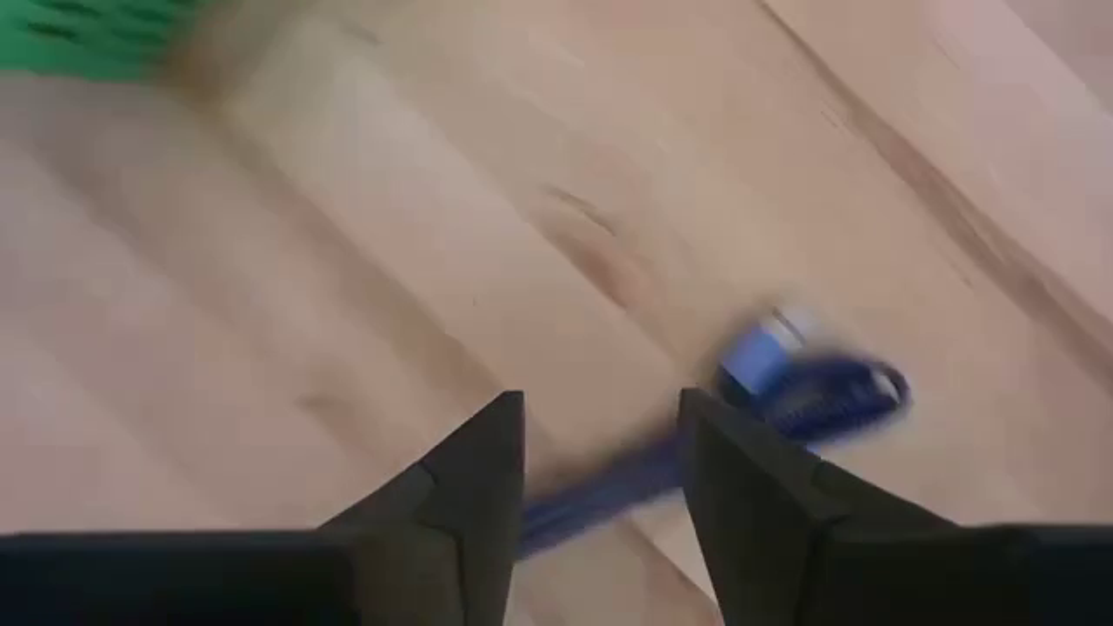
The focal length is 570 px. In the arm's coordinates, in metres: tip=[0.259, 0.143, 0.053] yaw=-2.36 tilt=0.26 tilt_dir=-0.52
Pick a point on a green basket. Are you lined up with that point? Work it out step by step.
Green basket: pixel (98, 40)
Spot straight below the gripper: (600, 356)
Error right in the image ~ -0.135 m
Error up in the image ~ 0.086 m
Image right, in the arm's axes = (cos(yaw), sin(yaw)) = (cos(-2.36), sin(-2.36)) = (-0.710, -0.704)
Image up, in the arm's axes = (-sin(yaw), cos(yaw)) = (0.704, -0.710)
Move = error right * image right + error up * image up = -0.135 * (-0.710, -0.704) + 0.086 * (0.704, -0.710) = (0.156, 0.034) m
New position = tip + move = (0.259, 0.143) + (0.156, 0.034) = (0.415, 0.177) m
Distance to move = sqrt(0.156**2 + 0.034**2) = 0.160 m
Lined up (within 0.02 m)? 0.160 >= 0.02, so no
